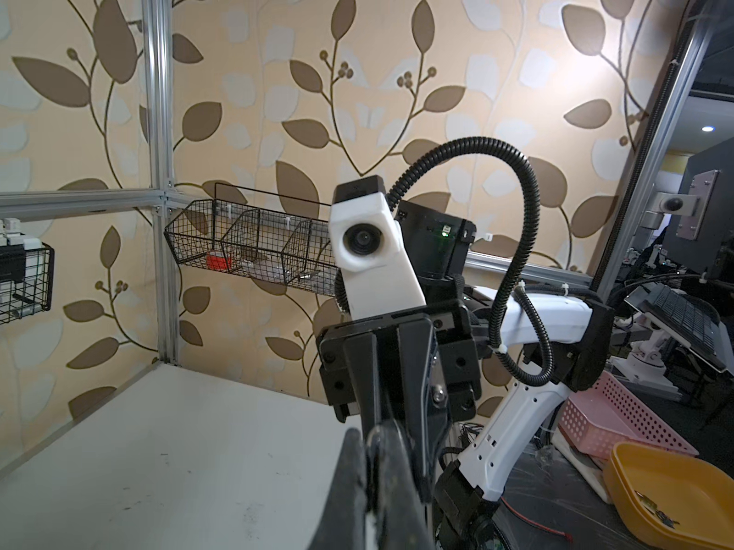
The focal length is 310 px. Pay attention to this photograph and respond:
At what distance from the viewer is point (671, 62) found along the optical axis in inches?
21.10

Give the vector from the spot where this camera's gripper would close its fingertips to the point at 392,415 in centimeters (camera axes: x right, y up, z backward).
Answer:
(1.1, -1.3, -5.6)

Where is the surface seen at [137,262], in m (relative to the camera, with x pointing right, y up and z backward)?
(-0.546, 0.028, -0.745)

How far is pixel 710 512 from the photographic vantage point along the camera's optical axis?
60.7 centimetres

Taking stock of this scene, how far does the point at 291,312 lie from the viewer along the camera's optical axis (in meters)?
0.81

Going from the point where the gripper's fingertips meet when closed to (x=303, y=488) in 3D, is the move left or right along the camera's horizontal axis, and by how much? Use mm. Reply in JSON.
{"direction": "left", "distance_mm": 119}

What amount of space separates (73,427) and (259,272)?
1.544ft

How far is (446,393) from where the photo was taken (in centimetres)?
18.4

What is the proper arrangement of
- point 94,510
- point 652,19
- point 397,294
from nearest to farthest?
point 397,294
point 94,510
point 652,19

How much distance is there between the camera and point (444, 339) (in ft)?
0.65

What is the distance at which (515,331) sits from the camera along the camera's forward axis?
344 mm

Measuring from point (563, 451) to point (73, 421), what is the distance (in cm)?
109.9

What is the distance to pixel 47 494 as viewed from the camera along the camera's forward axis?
504 mm

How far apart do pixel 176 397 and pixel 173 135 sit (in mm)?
576

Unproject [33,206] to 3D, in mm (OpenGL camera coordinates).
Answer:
(-533, 103, -503)

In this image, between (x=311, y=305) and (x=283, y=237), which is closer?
(x=283, y=237)

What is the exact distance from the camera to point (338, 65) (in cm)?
64.3

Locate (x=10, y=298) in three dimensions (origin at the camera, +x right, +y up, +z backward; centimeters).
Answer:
(-42.3, -2.6, -37.4)

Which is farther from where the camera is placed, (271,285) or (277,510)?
(271,285)

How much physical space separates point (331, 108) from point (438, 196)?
292mm

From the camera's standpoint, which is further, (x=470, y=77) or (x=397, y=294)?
(x=470, y=77)

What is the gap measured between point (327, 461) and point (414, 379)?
0.58m

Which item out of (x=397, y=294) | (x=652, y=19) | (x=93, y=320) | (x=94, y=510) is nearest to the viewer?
(x=397, y=294)

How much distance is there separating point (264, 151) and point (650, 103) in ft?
2.60

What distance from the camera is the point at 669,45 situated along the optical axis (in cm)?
54.6

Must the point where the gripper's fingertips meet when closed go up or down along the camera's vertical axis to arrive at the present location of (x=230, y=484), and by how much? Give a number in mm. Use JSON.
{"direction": "down", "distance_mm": 304}

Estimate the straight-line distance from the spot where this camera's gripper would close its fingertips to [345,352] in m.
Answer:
0.09
